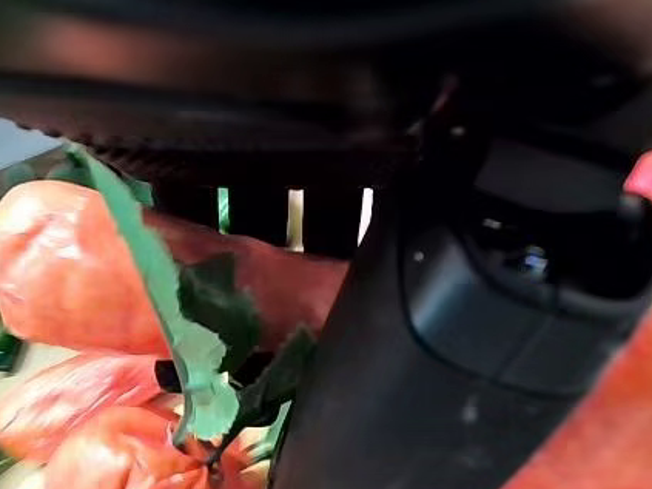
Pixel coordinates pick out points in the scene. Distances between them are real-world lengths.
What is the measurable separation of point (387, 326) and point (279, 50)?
34 millimetres

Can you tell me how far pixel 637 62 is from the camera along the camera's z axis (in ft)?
0.169

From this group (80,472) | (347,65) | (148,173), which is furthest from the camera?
(80,472)

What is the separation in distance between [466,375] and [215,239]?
5.7 centimetres

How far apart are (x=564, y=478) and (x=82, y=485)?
0.115 m

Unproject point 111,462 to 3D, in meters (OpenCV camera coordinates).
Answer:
(-0.054, 0.055, 0.110)

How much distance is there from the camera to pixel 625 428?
96 mm

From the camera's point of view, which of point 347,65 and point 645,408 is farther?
point 645,408

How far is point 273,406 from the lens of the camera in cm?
9.6

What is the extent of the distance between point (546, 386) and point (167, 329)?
2.66 inches

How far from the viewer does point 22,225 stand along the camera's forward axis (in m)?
0.093

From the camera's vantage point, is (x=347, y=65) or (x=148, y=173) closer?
(x=347, y=65)

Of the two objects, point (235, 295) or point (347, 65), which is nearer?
point (347, 65)

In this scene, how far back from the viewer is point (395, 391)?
62mm

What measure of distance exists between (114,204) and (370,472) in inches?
2.64

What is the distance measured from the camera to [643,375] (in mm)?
95

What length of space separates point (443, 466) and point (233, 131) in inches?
2.16

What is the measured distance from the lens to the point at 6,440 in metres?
0.149

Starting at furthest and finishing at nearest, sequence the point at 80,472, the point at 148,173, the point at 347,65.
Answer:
1. the point at 80,472
2. the point at 148,173
3. the point at 347,65

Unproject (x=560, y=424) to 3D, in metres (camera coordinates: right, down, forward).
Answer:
(0.031, 0.024, 0.061)

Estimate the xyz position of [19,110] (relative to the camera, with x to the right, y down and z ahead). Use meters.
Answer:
(-0.040, -0.017, 0.061)

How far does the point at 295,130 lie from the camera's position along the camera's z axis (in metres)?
0.062

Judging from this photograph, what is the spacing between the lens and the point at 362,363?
0.065 m
